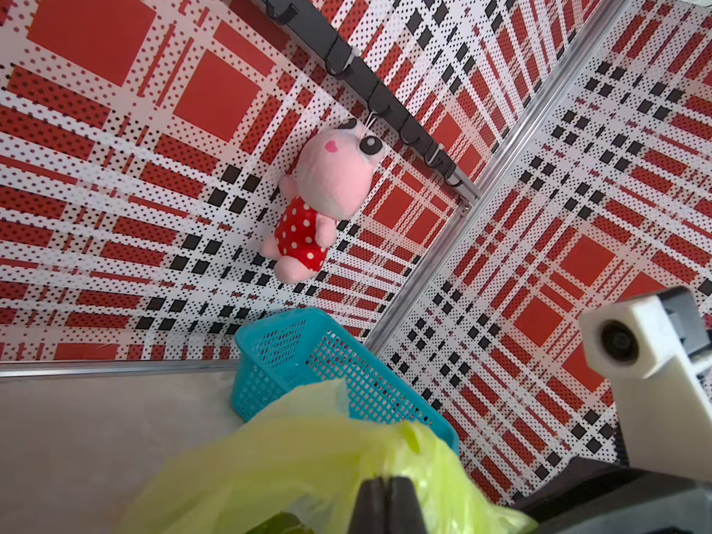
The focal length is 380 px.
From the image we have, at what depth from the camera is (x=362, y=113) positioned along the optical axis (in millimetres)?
543

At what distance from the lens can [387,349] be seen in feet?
3.03

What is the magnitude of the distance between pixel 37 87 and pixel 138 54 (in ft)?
0.27

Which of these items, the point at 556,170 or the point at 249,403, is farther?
the point at 556,170

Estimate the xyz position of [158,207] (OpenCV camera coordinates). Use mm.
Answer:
(-227, -63, 465)

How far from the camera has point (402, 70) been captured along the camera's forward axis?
0.53 meters

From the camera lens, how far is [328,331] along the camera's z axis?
739 mm

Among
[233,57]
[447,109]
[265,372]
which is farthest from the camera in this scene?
[447,109]

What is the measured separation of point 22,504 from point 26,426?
78 millimetres

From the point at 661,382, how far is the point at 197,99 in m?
0.45

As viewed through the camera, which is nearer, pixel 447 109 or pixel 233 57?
pixel 233 57

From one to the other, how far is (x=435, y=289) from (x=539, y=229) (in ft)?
0.82

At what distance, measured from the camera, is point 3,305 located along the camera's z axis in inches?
17.04

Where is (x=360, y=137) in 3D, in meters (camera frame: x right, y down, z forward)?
(0.008, -0.148, 0.475)

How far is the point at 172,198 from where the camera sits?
0.47 meters

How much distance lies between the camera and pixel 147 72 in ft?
1.24

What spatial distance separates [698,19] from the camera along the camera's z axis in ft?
2.13

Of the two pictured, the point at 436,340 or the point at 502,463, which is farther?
the point at 436,340

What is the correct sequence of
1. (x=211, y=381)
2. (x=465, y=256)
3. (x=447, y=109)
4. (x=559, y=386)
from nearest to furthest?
(x=211, y=381) → (x=447, y=109) → (x=559, y=386) → (x=465, y=256)

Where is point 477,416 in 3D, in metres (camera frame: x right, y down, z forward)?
(0.256, 0.291, 0.768)

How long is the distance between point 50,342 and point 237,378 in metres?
0.22

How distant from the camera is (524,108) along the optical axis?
769mm

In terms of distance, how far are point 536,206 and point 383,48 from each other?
17.81 inches
